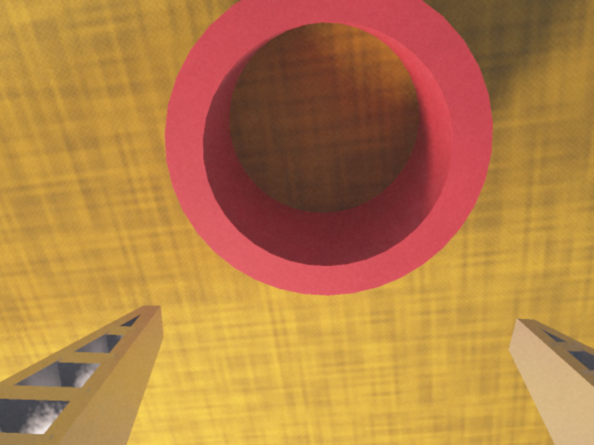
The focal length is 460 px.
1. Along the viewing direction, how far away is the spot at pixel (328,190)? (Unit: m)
That's 0.195 m.
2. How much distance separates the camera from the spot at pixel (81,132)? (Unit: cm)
Its depth is about 18.9 cm.
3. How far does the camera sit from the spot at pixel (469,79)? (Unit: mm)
Around 130 mm.
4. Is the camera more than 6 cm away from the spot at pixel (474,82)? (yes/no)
Yes
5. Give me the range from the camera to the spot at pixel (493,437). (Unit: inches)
Close to 9.7 in.
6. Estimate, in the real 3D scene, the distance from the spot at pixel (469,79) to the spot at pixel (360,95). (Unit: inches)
approx 2.2 in
